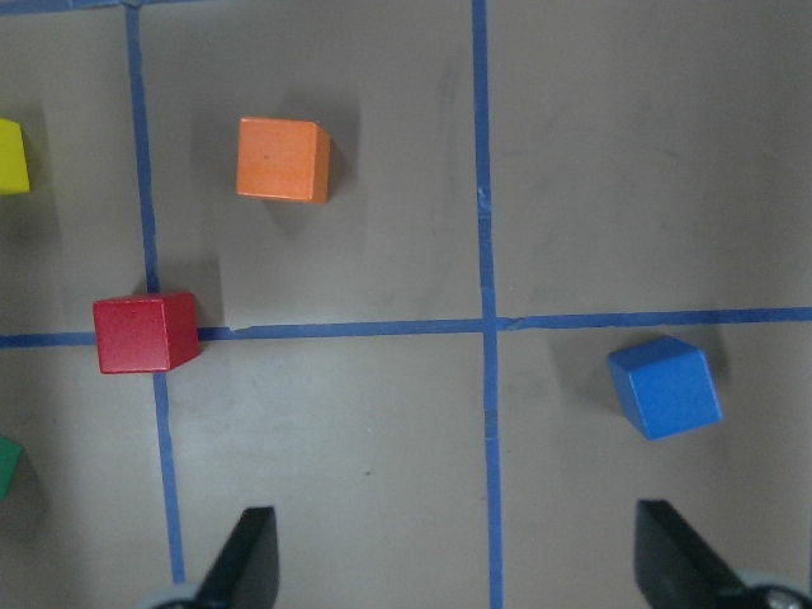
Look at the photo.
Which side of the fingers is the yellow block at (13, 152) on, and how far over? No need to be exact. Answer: Left: 290 millimetres.
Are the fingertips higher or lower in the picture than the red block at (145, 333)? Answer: Lower.
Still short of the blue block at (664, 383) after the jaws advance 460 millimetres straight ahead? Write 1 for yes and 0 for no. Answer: 0
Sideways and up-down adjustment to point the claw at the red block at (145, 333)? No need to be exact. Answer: Left: 184 millimetres; up: 14 millimetres.
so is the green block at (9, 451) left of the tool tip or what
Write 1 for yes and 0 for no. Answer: 1
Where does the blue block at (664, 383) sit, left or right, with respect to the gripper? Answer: Right.
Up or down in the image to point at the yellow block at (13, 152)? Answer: Up.
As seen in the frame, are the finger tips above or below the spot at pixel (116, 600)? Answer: Above.
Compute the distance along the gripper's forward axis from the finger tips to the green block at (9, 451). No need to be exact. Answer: 273 millimetres.
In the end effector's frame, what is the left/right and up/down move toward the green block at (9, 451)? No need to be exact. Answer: Left: 313 millimetres; down: 83 millimetres.
